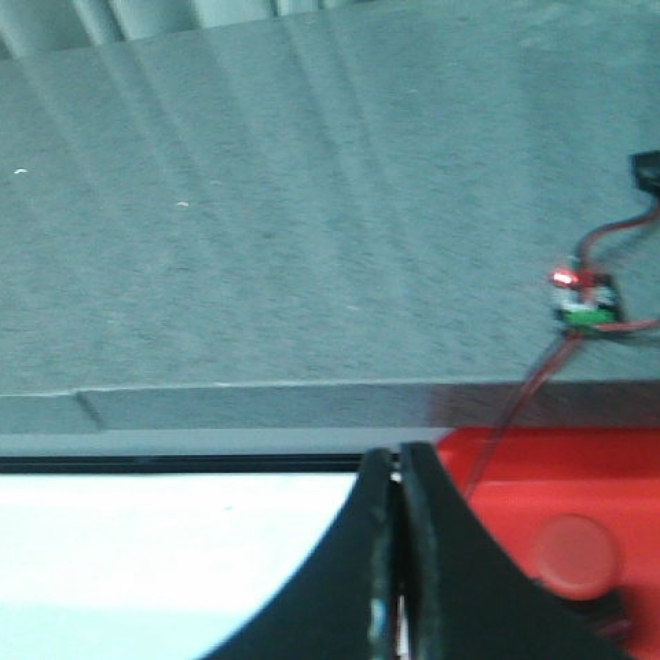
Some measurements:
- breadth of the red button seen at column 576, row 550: 3 cm.
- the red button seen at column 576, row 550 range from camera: 29 cm.
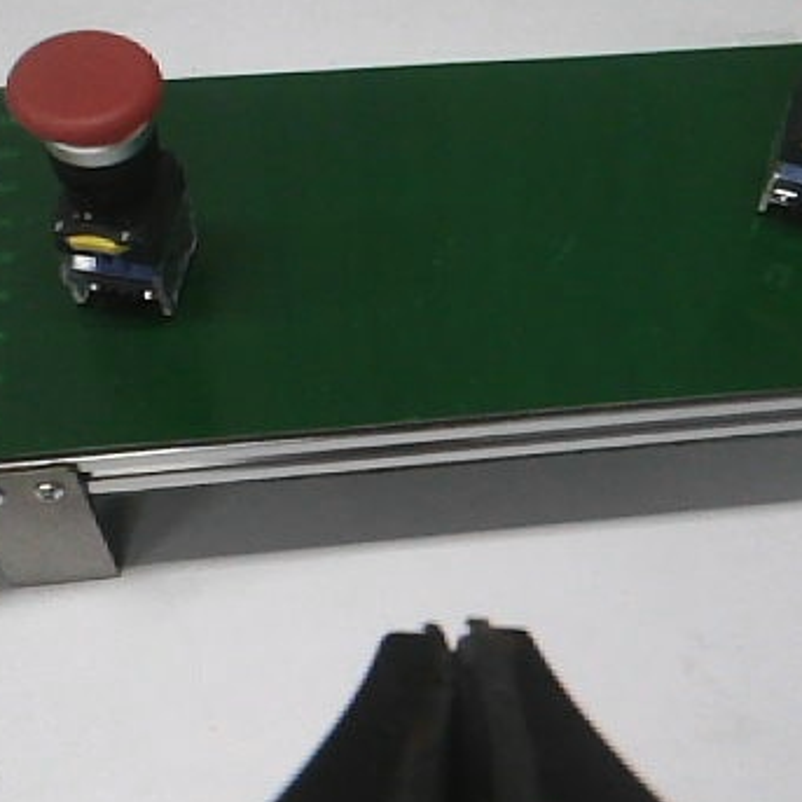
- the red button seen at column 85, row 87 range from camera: 29 cm.
